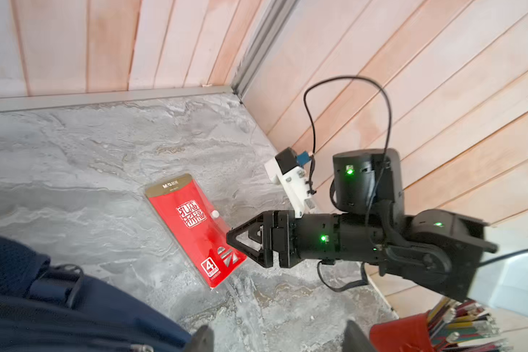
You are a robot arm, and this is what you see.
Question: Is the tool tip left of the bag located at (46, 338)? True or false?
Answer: false

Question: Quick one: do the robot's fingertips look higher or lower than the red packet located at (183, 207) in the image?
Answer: lower

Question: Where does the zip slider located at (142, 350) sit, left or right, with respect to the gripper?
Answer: left

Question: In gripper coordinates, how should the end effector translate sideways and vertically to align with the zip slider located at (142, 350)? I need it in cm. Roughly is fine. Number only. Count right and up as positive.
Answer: [-11, -11]

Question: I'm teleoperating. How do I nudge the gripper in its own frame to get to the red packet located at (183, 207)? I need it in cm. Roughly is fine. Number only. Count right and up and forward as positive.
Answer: [-14, -9, 26]

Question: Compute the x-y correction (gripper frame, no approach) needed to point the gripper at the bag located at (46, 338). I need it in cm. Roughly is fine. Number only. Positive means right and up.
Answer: [-17, -8]

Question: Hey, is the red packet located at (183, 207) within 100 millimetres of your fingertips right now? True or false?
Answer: false

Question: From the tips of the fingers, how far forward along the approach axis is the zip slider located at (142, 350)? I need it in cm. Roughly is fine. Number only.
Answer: 7

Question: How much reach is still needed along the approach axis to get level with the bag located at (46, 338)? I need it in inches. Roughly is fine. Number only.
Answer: 2

